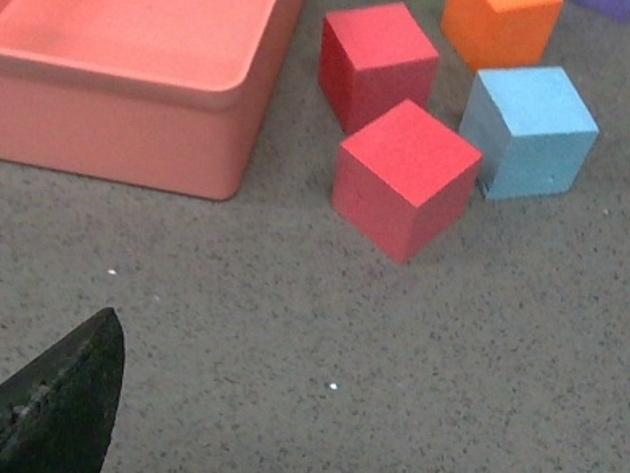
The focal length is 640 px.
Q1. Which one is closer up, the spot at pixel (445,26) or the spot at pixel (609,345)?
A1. The spot at pixel (609,345).

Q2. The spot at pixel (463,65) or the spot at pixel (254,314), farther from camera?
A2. The spot at pixel (463,65).

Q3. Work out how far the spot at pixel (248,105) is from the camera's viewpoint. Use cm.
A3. 35.9 cm.

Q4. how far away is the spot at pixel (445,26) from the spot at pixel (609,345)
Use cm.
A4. 28.5 cm.

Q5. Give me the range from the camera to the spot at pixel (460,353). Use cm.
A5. 34.6 cm.

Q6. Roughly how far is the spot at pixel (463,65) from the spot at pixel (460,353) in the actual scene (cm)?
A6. 25.3 cm.

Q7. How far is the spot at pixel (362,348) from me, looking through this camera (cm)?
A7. 34.4 cm.

